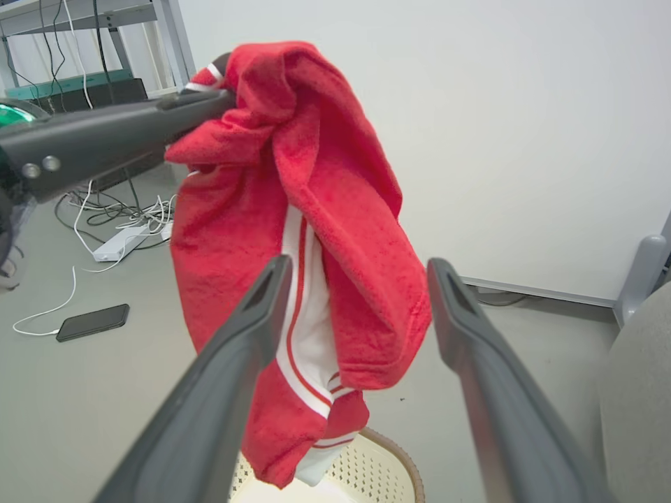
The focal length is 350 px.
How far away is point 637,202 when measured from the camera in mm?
540

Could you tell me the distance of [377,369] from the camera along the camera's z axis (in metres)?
0.157

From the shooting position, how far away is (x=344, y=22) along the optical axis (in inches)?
23.33

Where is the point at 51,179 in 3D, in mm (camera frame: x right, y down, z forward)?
(-81, -21, 101)

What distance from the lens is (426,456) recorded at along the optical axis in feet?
1.735

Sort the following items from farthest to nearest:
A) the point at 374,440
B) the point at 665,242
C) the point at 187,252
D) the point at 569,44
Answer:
the point at 665,242, the point at 569,44, the point at 374,440, the point at 187,252

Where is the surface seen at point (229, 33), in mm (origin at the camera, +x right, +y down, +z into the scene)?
(-214, -441, 696)

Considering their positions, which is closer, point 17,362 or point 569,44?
point 569,44

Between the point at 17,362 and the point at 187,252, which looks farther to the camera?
the point at 17,362

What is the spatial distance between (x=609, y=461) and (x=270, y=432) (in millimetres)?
435

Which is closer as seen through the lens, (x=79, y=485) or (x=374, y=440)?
(x=374, y=440)

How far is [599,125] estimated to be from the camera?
50.7 cm

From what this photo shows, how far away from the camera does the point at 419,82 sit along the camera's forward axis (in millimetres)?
592

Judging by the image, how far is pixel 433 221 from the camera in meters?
0.727

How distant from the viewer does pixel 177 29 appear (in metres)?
0.739

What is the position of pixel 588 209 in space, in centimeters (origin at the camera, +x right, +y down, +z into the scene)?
(46.0, -7.7, 57.9)

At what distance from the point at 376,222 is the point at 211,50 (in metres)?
0.768

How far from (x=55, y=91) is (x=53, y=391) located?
1.277 metres

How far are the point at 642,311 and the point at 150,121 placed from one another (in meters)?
0.538

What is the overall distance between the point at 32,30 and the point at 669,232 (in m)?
1.808

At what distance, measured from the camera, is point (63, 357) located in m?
0.819

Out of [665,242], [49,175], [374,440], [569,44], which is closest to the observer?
[49,175]
